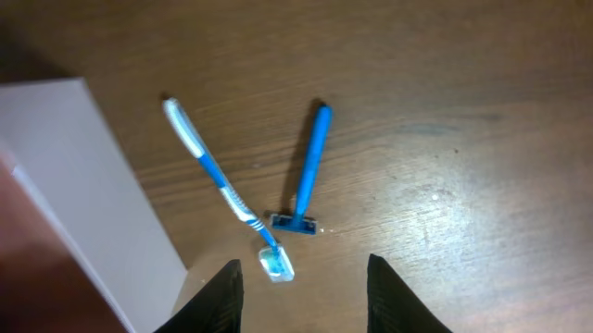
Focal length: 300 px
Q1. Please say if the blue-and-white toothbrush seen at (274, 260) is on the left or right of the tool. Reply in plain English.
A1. With the gripper as reference, the blue-and-white toothbrush seen at (274, 260) sits to the left.

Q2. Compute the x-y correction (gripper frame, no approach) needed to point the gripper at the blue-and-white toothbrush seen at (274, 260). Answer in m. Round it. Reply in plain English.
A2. To center the blue-and-white toothbrush seen at (274, 260) on the tool axis, the gripper moves 0.02 m to the left and 0.13 m down.

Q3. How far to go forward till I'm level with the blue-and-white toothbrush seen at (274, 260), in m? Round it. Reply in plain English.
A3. Projected onto the approach axis, the distance from the fingertips to the blue-and-white toothbrush seen at (274, 260) comes to 0.15 m.

